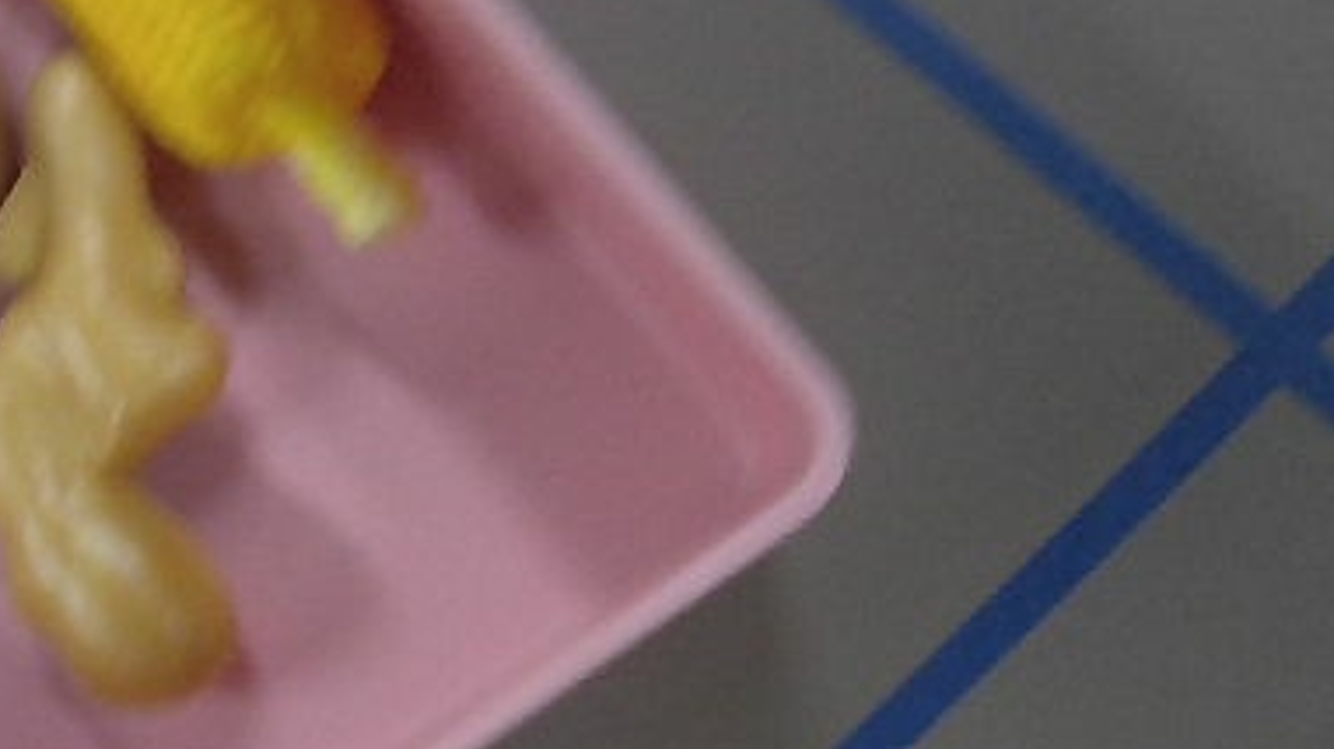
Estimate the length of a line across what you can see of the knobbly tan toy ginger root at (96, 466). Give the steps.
Actual size ≈ 12.0 cm
Endpoints: (86, 64), (103, 693)
Size in the image = √((103 - 86)² + (693 - 64)²) = 629 px
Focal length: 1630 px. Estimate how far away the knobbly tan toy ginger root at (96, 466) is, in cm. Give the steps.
Distance from the camera = focal length · actual size / size in the image = 1630 · 12.0 / 629 = 31.1 cm
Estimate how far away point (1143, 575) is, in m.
0.30
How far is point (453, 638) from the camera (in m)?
0.32
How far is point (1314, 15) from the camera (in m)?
0.31
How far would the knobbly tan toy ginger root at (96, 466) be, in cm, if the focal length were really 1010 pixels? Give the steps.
Distance from the camera = focal length · actual size / size in the image = 1010 · 12.0 / 629 = 19.3 cm
